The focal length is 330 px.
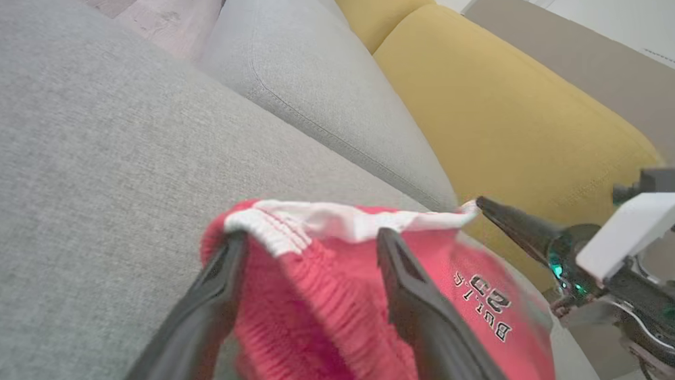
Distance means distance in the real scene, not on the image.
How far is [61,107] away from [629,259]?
32.3 centimetres

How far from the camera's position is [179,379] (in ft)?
0.187

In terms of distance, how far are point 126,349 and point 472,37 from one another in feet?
4.061

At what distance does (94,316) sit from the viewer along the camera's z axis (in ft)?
0.315

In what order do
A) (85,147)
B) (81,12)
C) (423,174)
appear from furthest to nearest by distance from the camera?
(423,174) > (81,12) > (85,147)

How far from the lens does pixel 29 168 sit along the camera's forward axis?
4.44 inches

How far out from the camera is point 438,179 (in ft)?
2.292

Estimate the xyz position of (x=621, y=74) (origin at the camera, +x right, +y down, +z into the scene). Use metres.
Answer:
(0.803, -0.326, 0.988)

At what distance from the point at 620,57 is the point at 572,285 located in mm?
1117

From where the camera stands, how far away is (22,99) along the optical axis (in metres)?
0.131

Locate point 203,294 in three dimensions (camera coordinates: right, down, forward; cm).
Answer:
(-3.2, 2.5, 7.6)

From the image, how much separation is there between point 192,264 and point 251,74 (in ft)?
1.340

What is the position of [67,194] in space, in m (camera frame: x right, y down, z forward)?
(-0.103, 0.001, 0.116)

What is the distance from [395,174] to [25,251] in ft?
1.777

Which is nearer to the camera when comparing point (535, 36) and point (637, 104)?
point (637, 104)

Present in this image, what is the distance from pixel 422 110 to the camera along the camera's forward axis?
3.544 ft

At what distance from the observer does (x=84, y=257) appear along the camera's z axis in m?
0.105

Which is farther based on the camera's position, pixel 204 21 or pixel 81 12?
pixel 204 21

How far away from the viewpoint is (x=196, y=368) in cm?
6.2

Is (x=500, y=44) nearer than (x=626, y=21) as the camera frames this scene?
Yes

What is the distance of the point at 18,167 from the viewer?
110mm

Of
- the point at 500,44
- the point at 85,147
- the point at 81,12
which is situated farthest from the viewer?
the point at 500,44
